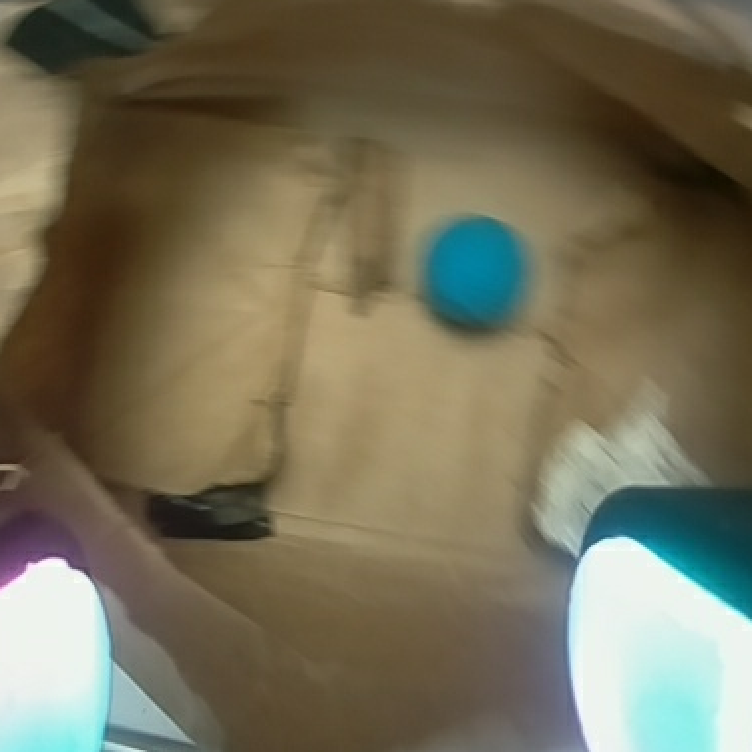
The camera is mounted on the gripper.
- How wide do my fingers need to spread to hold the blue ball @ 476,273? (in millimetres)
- roughly 38 mm
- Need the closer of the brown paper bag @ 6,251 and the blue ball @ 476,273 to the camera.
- the brown paper bag
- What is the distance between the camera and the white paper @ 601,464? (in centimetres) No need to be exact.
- roughly 25 cm
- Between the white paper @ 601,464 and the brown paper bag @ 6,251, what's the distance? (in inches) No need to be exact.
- roughly 9 in
